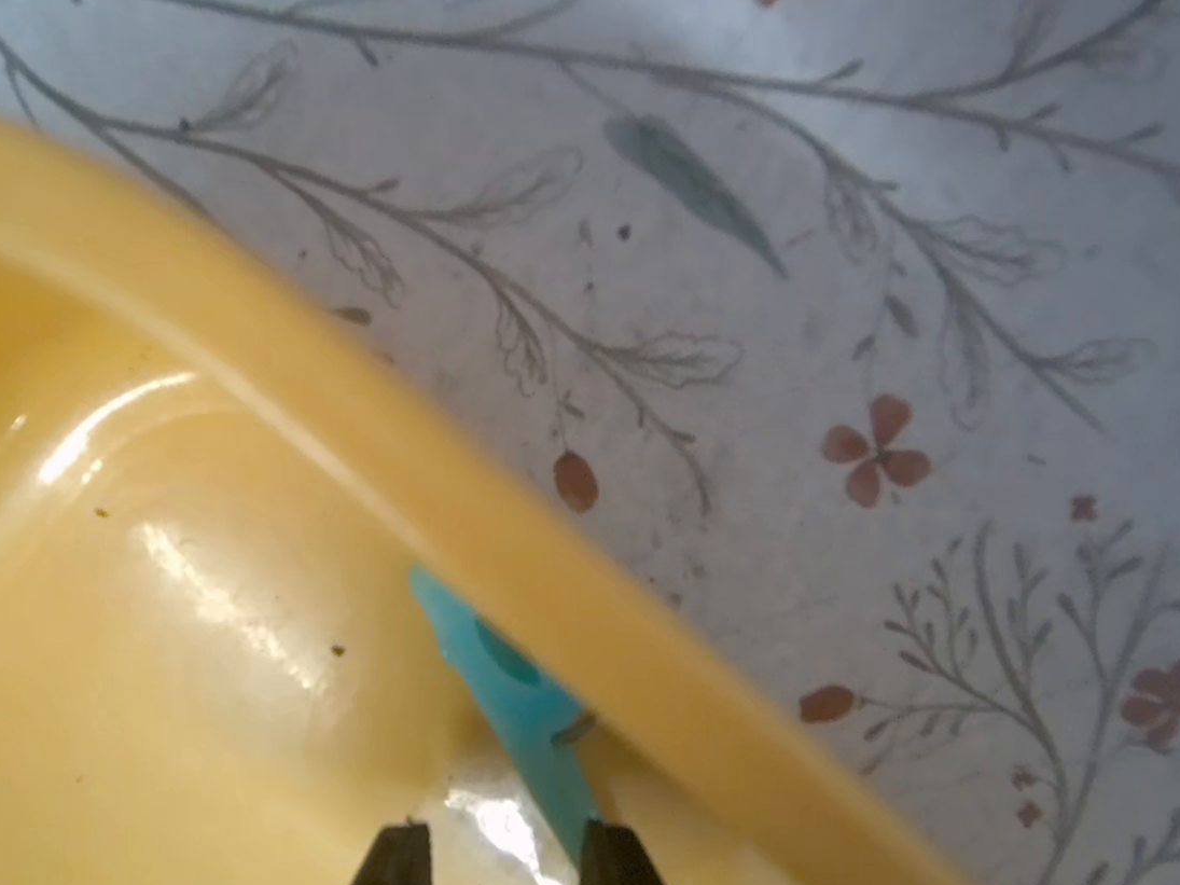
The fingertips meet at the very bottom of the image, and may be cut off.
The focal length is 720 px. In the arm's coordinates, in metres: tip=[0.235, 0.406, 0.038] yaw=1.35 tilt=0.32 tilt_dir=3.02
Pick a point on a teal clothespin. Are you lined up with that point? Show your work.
Teal clothespin: at (512, 682)
Going straight down, the gripper lands at: (510, 807)
Gap right in the picture ≈ 0.001 m
Gap up in the picture ≈ 0.024 m
Picture right, in the arm's axes = (cos(yaw), sin(yaw)) = (cos(1.35), sin(1.35)) = (0.219, 0.976)
Picture up, in the arm's axes = (-sin(yaw), cos(yaw)) = (-0.976, 0.219)
Move = gap right × picture right + gap up × picture up = 0.001 × (0.219, 0.976) + 0.024 × (-0.976, 0.219) = (-0.023, 0.006) m
New position = tip + move = (0.235, 0.406) + (-0.023, 0.006) = (0.212, 0.412) m
Length of the move = √((-0.023)² + 0.006²) = 0.024 m
Lined up (within 0.02 m)? 0.024 ≥ 0.02, so no
